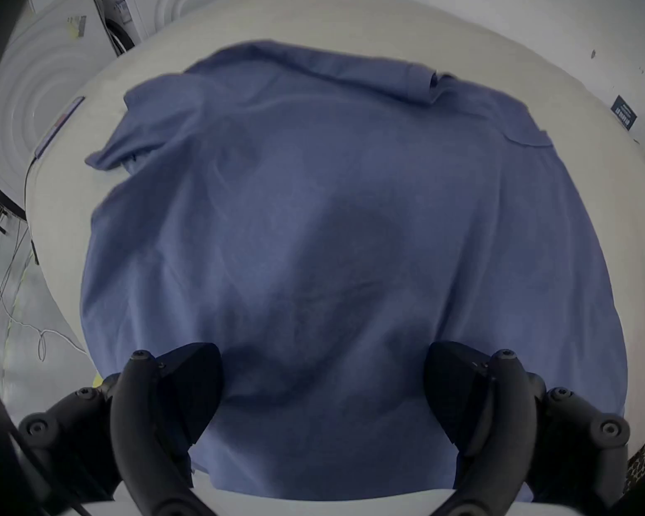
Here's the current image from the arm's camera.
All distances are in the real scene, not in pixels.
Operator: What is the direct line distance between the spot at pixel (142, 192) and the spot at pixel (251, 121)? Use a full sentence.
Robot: From the spot at pixel (142, 192) to the spot at pixel (251, 121) it is 8.9 centimetres.
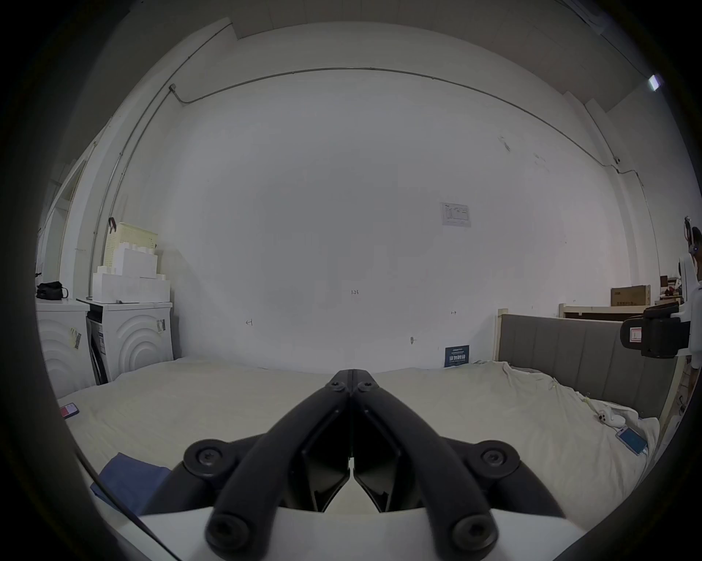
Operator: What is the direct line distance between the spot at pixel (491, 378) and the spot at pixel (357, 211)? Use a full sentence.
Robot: From the spot at pixel (491, 378) to the spot at pixel (357, 211) it is 119.8 centimetres.
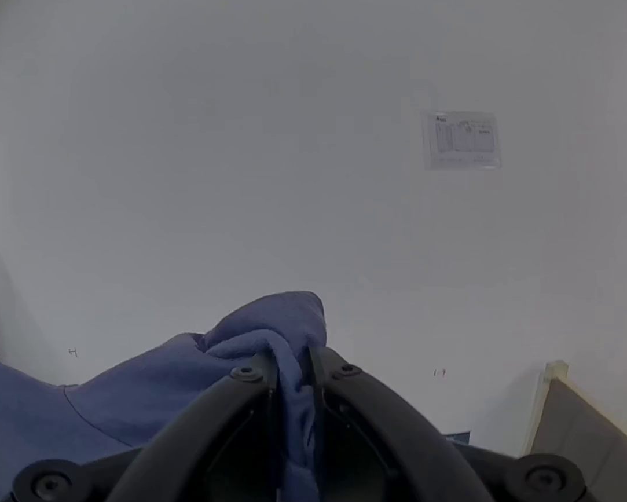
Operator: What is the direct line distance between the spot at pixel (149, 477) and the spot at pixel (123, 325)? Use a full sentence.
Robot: From the spot at pixel (149, 477) to the spot at pixel (123, 325) it is 110.8 centimetres.
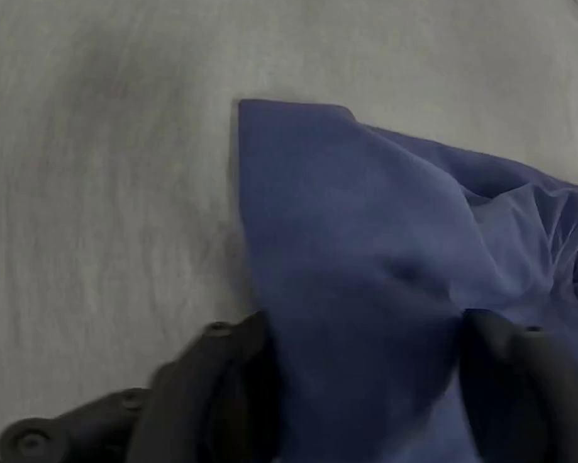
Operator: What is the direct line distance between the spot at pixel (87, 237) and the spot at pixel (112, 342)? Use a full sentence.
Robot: From the spot at pixel (87, 237) to the spot at pixel (112, 342) it is 2.9 centimetres.
